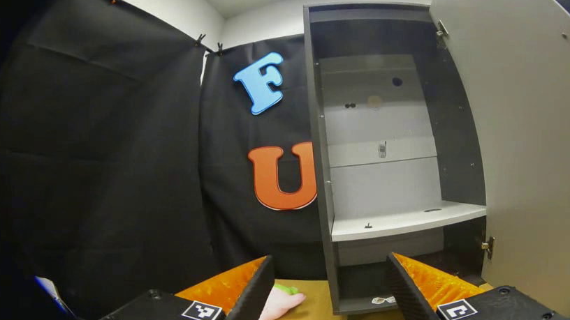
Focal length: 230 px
How far is the surface at [286, 222] from the surface at [449, 313]? A rough figure will do.
0.79 meters

Along the viewing direction, how far away is the surface at [235, 155]? A rough figure will do.
0.91 meters

What's the depth to the surface at [309, 220]? A rough figure will do.
0.78 meters

Measure the straight-line distance from the surface at [412, 95] to the surface at [149, 193]. A rough figure will do.
0.97 meters

Would the surface at [286, 222] be more than 1 meter from the camera in this shot? (yes/no)
No

Determine whether the surface at [480, 40] is positioned farther from the camera than the surface at [149, 193]. (yes/no)
No

